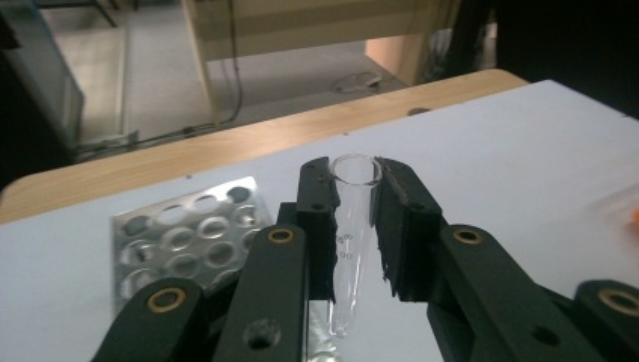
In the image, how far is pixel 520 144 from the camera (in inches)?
16.50

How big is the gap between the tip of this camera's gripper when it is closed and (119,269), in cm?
16.4

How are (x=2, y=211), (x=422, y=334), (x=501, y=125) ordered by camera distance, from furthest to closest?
(x=501, y=125), (x=2, y=211), (x=422, y=334)

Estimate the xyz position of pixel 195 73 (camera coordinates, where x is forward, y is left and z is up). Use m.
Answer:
(2.113, 0.805, 0.700)

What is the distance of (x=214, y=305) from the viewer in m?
0.068

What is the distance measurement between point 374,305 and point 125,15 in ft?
12.156

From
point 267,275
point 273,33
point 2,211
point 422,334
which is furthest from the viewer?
point 273,33

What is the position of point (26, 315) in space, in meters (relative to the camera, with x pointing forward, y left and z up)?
(0.249, 0.224, -0.103)

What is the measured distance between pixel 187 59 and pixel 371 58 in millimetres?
1281

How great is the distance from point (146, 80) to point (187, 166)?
197.2 cm

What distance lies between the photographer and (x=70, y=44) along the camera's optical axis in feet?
8.081

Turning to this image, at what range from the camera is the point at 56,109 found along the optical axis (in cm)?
127.8

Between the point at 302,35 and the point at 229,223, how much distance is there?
4.663ft

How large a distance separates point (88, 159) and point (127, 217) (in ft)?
4.768

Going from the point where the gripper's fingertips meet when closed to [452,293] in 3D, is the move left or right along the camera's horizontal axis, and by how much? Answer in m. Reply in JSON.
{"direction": "right", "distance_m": 0.019}

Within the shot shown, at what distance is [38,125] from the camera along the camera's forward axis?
113.7 centimetres

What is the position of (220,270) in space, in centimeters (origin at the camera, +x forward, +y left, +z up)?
(19.5, 5.9, -5.3)

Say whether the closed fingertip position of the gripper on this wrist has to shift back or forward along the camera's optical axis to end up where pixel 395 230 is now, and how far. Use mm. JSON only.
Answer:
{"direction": "back", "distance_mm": 25}

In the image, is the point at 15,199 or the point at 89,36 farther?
the point at 89,36

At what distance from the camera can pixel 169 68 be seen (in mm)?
2167

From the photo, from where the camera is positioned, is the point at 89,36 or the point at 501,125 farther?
the point at 89,36

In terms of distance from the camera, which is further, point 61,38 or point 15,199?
point 61,38

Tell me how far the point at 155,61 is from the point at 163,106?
2.260ft

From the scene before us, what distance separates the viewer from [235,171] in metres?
0.372

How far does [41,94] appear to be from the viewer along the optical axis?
45.22 inches

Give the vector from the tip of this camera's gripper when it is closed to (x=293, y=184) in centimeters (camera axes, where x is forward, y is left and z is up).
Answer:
(24.5, 3.8, -0.2)

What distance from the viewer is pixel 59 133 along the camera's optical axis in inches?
48.43
